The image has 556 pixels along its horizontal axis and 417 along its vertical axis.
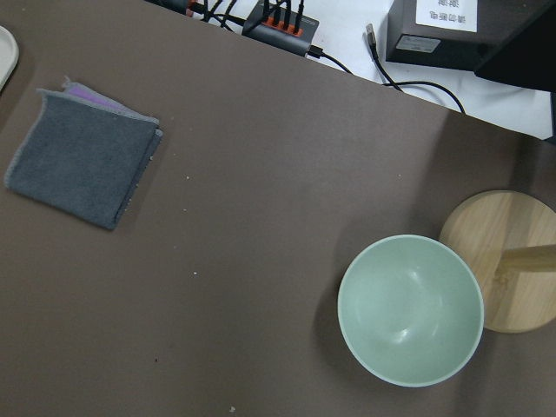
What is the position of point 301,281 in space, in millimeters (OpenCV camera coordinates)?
(23, 78, 417)

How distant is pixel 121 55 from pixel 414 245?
37.7 cm

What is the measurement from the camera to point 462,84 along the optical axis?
576 millimetres

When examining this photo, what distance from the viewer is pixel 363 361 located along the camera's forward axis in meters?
0.356

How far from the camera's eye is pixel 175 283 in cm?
41.1

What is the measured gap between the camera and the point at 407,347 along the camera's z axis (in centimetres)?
39.2

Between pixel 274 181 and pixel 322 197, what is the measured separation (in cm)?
5.5

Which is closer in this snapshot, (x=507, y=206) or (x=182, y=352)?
(x=182, y=352)

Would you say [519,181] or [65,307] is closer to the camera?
[65,307]

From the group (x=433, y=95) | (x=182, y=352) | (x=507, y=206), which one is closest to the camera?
(x=182, y=352)

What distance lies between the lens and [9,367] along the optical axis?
39.0 centimetres

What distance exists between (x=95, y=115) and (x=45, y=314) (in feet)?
0.692

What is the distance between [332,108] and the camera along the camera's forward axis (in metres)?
0.453

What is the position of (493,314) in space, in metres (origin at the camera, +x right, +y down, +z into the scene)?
(0.220, 0.110, 0.412)

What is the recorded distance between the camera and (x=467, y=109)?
0.568 metres

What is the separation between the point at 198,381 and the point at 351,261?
0.642 ft

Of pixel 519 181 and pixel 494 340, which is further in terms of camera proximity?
pixel 519 181

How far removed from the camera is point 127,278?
410 millimetres

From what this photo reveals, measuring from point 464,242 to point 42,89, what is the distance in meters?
0.473

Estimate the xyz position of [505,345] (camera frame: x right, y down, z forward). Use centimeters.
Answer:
(23.5, 14.4, 41.6)

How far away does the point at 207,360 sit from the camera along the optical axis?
0.400 m

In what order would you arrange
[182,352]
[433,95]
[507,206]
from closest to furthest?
[182,352] → [507,206] → [433,95]

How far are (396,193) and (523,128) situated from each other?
0.889 ft
